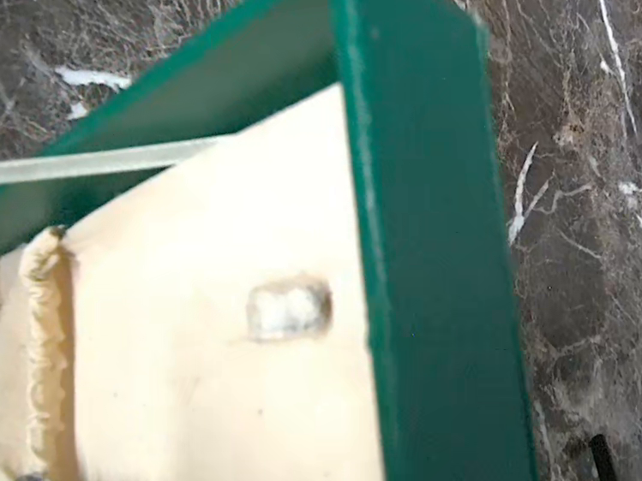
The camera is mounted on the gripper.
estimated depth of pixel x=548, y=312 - 12.0 in
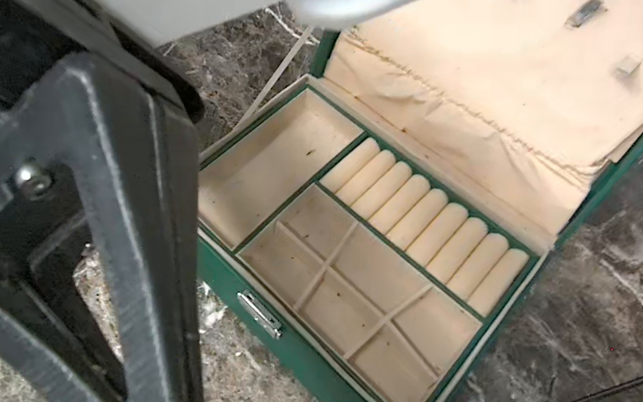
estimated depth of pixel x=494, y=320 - 13.7 in
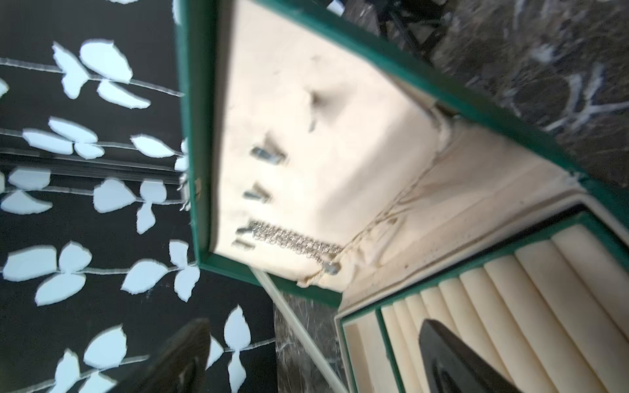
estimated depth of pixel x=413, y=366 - 6.4 in
